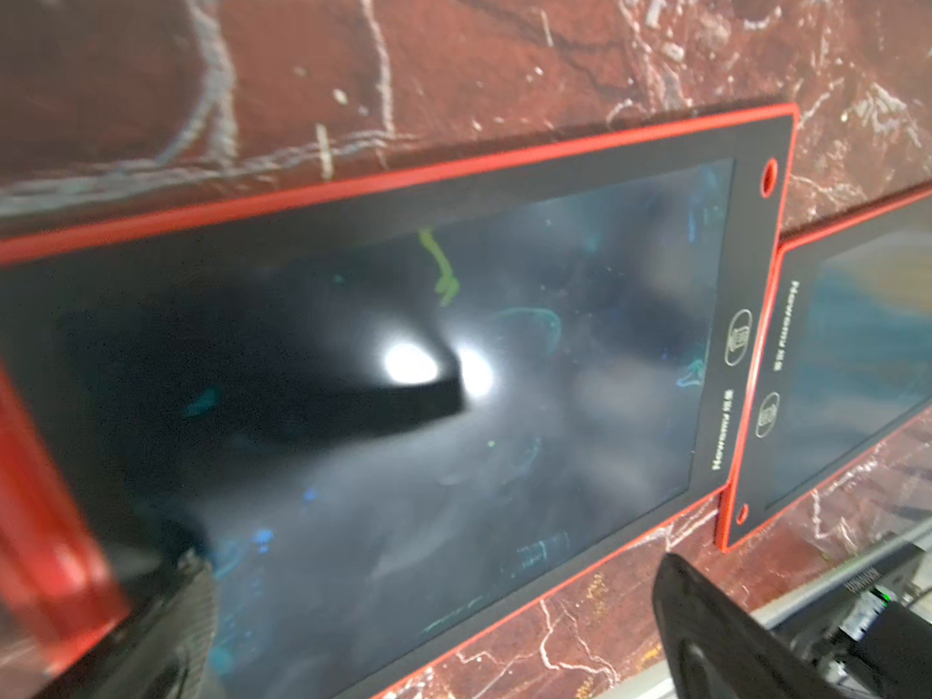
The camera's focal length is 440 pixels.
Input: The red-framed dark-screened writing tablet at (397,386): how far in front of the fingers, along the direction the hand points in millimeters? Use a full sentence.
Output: The approach-axis offset between the TCP and the red-framed dark-screened writing tablet at (397,386) is 27 mm.
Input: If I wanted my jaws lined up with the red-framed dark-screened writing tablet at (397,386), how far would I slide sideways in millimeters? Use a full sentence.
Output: Measured sideways from the fingers, the position of the red-framed dark-screened writing tablet at (397,386) is 9 mm to the left.
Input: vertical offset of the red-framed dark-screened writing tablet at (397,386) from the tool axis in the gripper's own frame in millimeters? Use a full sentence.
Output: In the wrist camera image, the vertical offset of the red-framed dark-screened writing tablet at (397,386) from the gripper's pointing line is 27 mm up.
